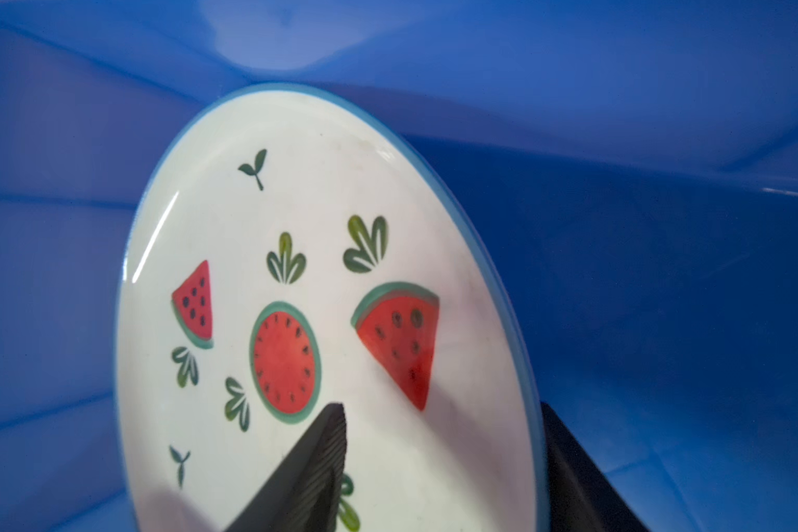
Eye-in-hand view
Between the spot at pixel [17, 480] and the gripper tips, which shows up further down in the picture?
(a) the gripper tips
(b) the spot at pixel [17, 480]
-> (b) the spot at pixel [17, 480]
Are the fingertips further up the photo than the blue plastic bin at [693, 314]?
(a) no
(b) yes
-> (a) no
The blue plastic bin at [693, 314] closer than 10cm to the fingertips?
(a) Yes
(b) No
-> (a) Yes
